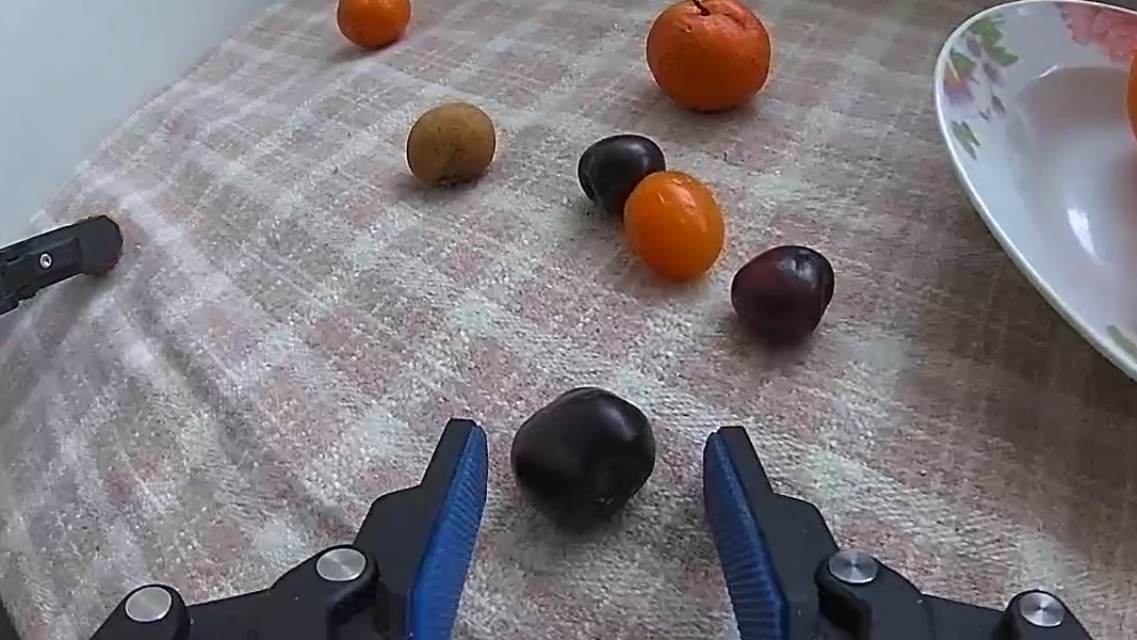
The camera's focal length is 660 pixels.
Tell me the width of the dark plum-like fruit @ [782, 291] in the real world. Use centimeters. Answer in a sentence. The breadth of the dark plum-like fruit @ [782, 291] is about 2.3 cm.
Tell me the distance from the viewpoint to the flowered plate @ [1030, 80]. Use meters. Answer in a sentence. The estimated depth of the flowered plate @ [1030, 80] from the camera is 0.169 m.
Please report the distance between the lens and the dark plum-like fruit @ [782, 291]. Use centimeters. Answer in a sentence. The estimated depth of the dark plum-like fruit @ [782, 291] from the camera is 14.0 cm.
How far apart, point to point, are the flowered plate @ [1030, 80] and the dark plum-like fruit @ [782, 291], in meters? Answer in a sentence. The dark plum-like fruit @ [782, 291] lies at a distance from the flowered plate @ [1030, 80] of about 0.122 m.
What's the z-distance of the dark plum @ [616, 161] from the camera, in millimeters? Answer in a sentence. The dark plum @ [616, 161] appears at a camera distance of 177 mm.
